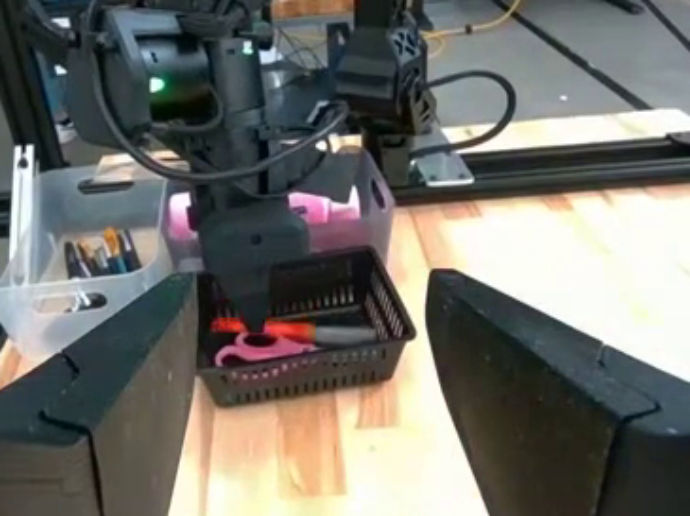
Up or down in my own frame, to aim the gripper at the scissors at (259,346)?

down

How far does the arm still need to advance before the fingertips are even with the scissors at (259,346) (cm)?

28.8

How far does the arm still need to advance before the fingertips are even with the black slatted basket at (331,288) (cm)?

35.5

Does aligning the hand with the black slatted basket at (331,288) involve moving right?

Yep

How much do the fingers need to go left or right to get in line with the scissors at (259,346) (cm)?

1.6 left

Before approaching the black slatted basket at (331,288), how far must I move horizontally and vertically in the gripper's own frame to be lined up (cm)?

4.2 right, then 19.2 down

